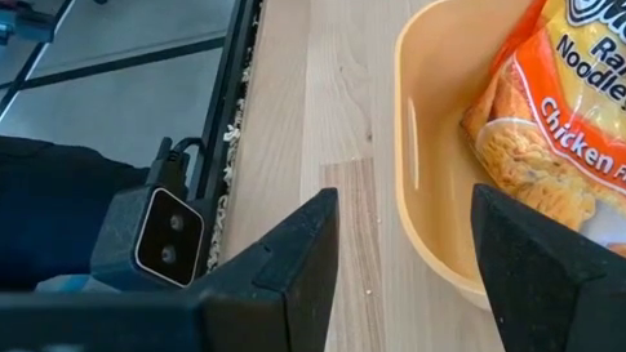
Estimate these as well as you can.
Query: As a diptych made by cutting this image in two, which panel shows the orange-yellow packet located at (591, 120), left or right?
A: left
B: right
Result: B
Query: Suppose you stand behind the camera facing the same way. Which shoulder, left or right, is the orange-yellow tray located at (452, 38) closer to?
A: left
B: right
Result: B
